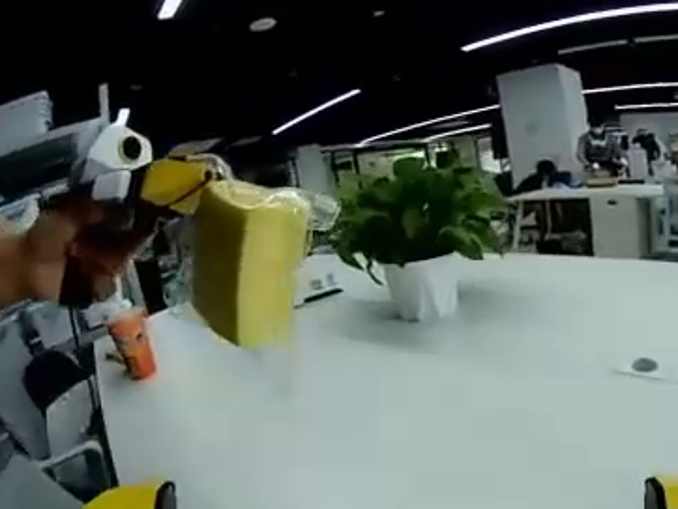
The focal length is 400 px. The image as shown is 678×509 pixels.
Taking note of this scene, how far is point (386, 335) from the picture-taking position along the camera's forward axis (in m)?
0.743

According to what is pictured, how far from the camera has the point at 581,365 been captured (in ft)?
1.496

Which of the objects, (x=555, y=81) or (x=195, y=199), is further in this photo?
(x=555, y=81)

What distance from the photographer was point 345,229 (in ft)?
2.566

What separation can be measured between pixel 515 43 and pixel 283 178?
4.162 m

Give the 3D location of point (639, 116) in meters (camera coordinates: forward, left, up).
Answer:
(5.079, -4.963, 2.655)

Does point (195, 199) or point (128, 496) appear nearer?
point (128, 496)

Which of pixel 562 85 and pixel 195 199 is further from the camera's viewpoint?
pixel 562 85

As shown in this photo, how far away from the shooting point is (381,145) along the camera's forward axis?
6.400m

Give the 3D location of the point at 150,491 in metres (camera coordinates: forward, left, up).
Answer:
(0.089, 0.058, -0.064)

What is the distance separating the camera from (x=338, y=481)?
1.213 feet

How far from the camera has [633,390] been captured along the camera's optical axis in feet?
1.187

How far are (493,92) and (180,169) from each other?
641.7 cm

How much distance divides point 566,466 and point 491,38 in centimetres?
447.4

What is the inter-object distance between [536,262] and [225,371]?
2.802 feet

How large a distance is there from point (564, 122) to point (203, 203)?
588.7 centimetres

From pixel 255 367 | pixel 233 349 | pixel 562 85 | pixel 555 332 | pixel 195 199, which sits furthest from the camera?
pixel 562 85

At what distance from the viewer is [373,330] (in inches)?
30.97

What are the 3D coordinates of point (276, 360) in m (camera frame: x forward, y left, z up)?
(0.751, 0.127, -0.203)

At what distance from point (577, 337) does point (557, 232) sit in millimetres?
3337

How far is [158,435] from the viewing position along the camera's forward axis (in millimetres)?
549

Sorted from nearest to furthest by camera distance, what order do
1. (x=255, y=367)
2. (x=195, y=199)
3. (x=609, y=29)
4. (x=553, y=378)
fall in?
(x=195, y=199) → (x=553, y=378) → (x=255, y=367) → (x=609, y=29)

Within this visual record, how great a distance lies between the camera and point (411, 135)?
6.319 metres
